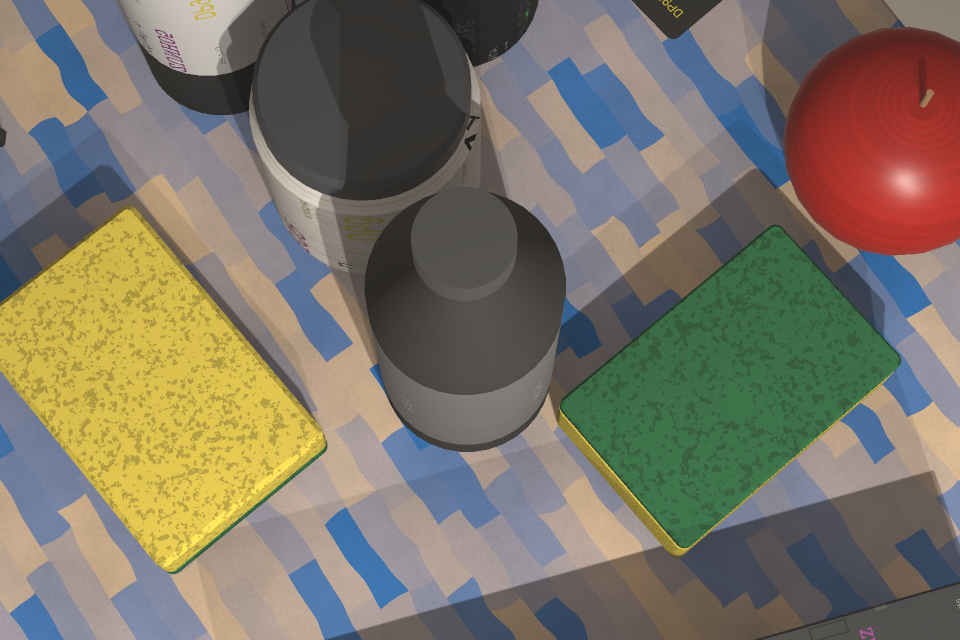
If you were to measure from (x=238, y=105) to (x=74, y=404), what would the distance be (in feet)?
0.427

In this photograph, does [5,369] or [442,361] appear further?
[5,369]

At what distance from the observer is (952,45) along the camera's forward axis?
2.111ft

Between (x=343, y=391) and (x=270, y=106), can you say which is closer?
(x=270, y=106)

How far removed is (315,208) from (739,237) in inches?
6.69

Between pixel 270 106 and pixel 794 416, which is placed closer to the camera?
pixel 270 106

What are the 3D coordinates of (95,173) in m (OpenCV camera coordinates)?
(-0.145, -0.055, 0.699)

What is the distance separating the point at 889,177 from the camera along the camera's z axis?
0.628m

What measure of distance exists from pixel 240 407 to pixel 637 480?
0.141 meters

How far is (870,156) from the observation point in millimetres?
629

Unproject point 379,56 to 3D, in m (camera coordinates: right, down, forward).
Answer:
(-0.033, -0.086, 0.606)

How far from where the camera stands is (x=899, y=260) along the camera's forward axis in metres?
0.691

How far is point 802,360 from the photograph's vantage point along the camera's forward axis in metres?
0.649

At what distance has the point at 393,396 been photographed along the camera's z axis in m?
0.641

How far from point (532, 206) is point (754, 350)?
0.104m

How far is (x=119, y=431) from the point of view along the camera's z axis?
65.0 cm

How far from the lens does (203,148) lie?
2.302 feet
